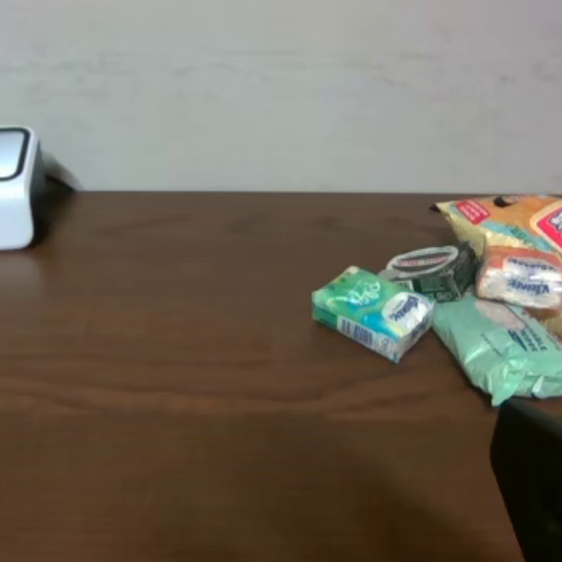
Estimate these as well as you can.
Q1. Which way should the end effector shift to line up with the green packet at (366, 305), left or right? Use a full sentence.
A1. The side of the gripper that the green packet at (366, 305) is on is the right.

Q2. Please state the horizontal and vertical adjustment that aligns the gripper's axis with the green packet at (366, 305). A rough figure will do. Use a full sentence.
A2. To line the gripper up with the green packet at (366, 305) in its own frame, it should move 11 cm to the right and 11 cm down.

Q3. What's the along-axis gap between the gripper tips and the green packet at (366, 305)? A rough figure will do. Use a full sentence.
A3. To be level with the green packet at (366, 305), the gripper must still advance 26 cm.

